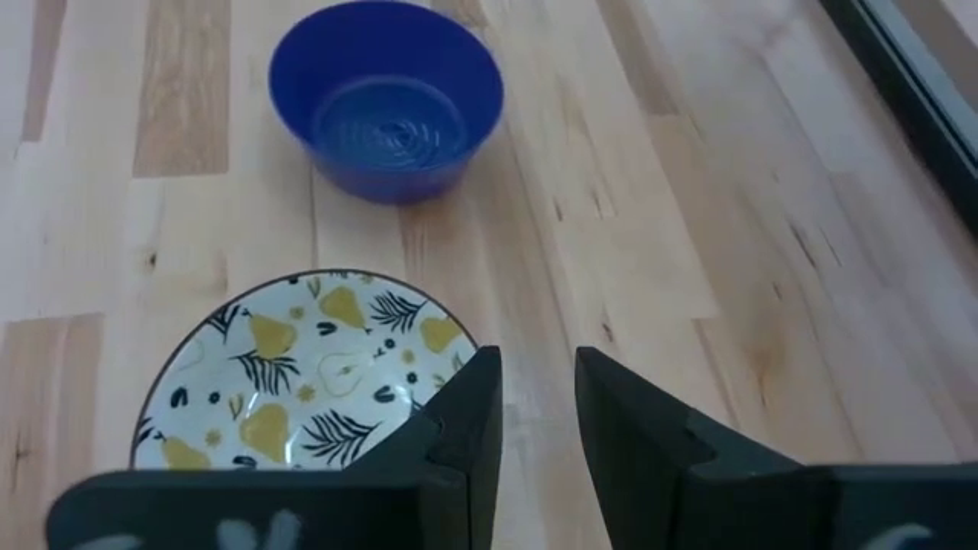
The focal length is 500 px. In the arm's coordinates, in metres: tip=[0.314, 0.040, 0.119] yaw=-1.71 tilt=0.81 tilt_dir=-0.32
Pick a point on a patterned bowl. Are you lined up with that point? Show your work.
Patterned bowl: pixel (303, 372)
Where the gripper would land, going straight down: (458, 438)
Error right in the image ≈ -0.071 m
Error up in the image ≈ 0.023 m
Image right, in the arm's axes = (cos(yaw), sin(yaw)) = (cos(-1.71), sin(-1.71)) = (-0.139, -0.990)
Image up, in the arm's axes = (-sin(yaw), cos(yaw)) = (0.990, -0.139)
Move = error right × image right + error up × image up = -0.071 × (-0.139, -0.990) + 0.023 × (0.990, -0.139) = (0.033, 0.067) m
Target = tip + move = (0.314, 0.040) + (0.033, 0.067) = (0.347, 0.107) m
Distance to move = √(0.033² + 0.067²) = 0.075 m
Lined up (within 0.02 m)? 0.075 ≥ 0.02, so no
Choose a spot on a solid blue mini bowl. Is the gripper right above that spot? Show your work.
Solid blue mini bowl: pixel (385, 81)
Where the gripper would land, going straight down: (458, 438)
Error right in the image ≈ -0.054 m
Error up in the image ≈ 0.211 m
Image right, in the arm's axes = (cos(yaw), sin(yaw)) = (cos(-1.71), sin(-1.71)) = (-0.139, -0.990)
Image up, in the arm's axes = (-sin(yaw), cos(yaw)) = (0.990, -0.139)
Move = error right × image right + error up × image up = -0.054 × (-0.139, -0.990) + 0.211 × (0.990, -0.139) = (0.216, 0.024) m
Target = tip + move = (0.314, 0.040) + (0.216, 0.024) = (0.530, 0.064) m
Distance to move = √(0.216² + 0.024²) = 0.217 m
Lined up (within 0.02 m)? 0.217 ≥ 0.02, so no
